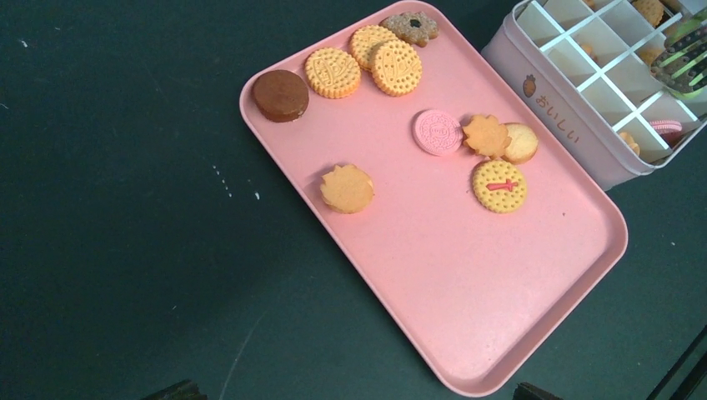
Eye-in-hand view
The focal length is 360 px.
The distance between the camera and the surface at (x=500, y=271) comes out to twelve inches.
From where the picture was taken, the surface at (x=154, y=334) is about ten inches away.
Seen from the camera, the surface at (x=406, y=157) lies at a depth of twelve inches.
